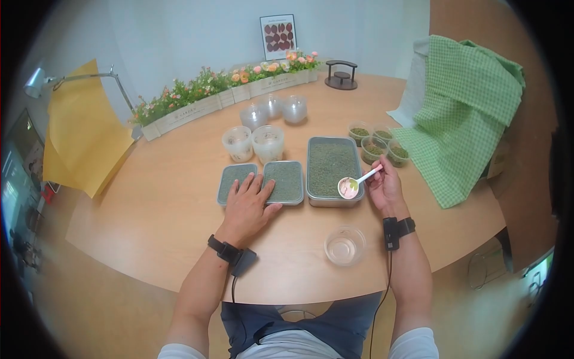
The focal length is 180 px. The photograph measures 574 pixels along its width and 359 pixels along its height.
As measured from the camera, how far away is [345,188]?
1.286 ft

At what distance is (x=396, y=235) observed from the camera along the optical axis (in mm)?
313

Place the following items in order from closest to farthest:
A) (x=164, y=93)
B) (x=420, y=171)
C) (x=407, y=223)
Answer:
1. (x=407, y=223)
2. (x=420, y=171)
3. (x=164, y=93)

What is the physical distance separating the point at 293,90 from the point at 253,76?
9.11 inches

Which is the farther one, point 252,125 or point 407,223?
point 252,125

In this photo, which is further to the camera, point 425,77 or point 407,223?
point 425,77

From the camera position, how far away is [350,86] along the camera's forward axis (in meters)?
0.938

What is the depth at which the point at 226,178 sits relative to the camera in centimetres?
50.0

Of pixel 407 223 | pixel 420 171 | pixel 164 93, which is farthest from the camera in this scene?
pixel 164 93

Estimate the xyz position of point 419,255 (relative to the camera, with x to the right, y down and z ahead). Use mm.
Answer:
(280, 166, 270)

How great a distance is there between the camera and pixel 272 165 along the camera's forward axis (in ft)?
1.695

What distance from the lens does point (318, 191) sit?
0.451 meters

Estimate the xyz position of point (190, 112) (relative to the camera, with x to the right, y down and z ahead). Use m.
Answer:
(-0.440, -0.295, 0.767)

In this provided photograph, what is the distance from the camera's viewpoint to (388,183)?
36.8 centimetres

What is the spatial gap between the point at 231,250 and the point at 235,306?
308 mm

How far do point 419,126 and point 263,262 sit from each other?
0.803m

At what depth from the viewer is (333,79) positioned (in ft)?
3.022

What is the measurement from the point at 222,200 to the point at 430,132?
0.816m

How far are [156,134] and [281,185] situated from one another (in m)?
0.700

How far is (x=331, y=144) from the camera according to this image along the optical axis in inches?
21.59

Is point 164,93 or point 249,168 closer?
point 249,168

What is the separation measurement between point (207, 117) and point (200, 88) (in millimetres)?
169

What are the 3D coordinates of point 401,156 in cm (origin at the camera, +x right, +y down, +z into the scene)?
(38.3, -5.5, 50.4)
